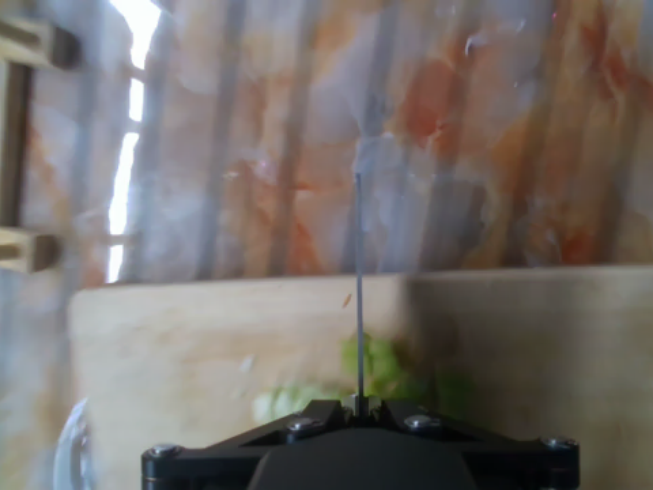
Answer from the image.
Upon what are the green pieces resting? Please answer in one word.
Board
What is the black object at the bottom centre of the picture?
It is part of the gripper that is attached to the camera.
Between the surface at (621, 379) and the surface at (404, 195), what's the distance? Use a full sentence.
From the surface at (621, 379) to the surface at (404, 195) it is 12.6 centimetres.
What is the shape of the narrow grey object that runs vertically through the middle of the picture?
Long, thin and straight
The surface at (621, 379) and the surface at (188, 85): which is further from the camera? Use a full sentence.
When the surface at (621, 379) and the surface at (188, 85) are compared by camera distance, the farther is the surface at (188, 85).
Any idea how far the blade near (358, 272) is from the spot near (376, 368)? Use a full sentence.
The segment joining the blade near (358, 272) and the spot near (376, 368) has a length of 4.5 centimetres.
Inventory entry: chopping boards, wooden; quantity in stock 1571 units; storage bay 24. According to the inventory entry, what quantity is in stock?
The quantity in stock is 1571 units.
